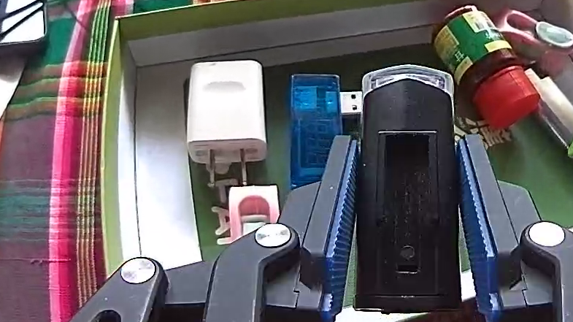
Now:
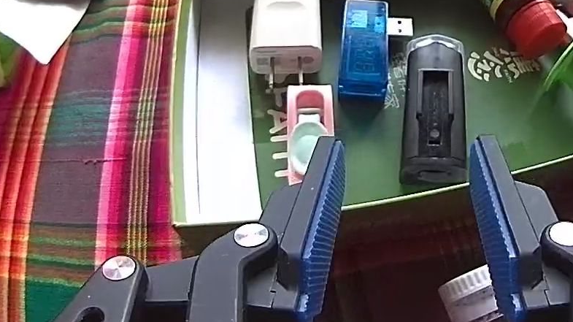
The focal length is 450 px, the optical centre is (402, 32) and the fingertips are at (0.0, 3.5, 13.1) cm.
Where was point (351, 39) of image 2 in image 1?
[300, 124]
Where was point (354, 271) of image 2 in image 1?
out of view
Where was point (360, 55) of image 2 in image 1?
[312, 145]
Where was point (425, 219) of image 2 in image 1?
out of view
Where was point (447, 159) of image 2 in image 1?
[415, 276]
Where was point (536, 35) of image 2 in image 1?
[507, 107]
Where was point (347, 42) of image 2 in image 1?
[296, 128]
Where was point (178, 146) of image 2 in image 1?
[117, 250]
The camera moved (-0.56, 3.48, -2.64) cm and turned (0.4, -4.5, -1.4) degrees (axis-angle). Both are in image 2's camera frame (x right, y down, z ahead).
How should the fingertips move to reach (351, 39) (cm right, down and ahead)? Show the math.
Match in image 1: (300, 124)
Lens distortion: small
Corrected for the turn = (300, 124) rotated by (-0.4, 4.5, 1.4) degrees = (334, 124)
Parallax in y = 124 - 39 = 85 px
Pixels from centre = 124 - 32 = 92 px
Depth = (focal length × move down - pixels from centre × move ahead) / parallax = (450 × 3.48 - 92 × (-2.64)) / 85 = (1566 - (-242.88)) / 85 = 1808.88 / 85 = 21.3 cm
Right of the camera = (x - centre x) × depth / focal length = (351 - 402) × 21.3 / 450 = -2.4 cm
Down from the camera = (y - centre y) × depth / focal length = (39 - 32) × 21.3 / 450 = 0.3 cm
Offset = (right, down, depth) - fingertips = (-2.4, 0.3, 21.3) - (0.0, 3.5, 13.1) = (-2.4, -3.2, 8.2) cm
Between the fingers? no
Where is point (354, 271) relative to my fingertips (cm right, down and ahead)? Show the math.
Match in image 1: out of view, so can't triangulate
Estimated depth ≈ 14.9 cm
Right of the camera ≈ -1.8 cm
Down from the camera ≈ 8.8 cm
Offset = (right, down, depth) - fingertips = (-1.8, 8.8, 14.9) - (0.0, 3.5, 13.1) = (-1.8, 5.3, 1.8) cm
Between the fingers? no
